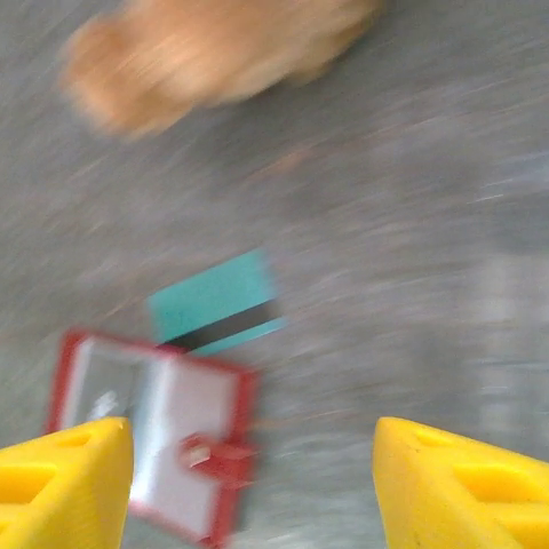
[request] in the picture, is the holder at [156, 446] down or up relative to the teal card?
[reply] down
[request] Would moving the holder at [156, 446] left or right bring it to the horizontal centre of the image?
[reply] right
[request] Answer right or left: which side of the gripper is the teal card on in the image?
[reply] left
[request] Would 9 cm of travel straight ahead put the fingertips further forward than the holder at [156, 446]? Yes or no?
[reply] No
